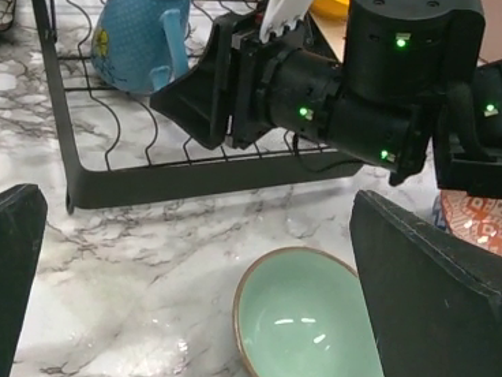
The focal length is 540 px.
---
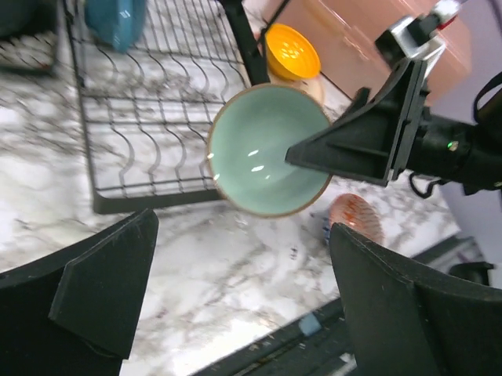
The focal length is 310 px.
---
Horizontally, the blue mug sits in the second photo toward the left.
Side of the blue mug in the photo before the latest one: left.
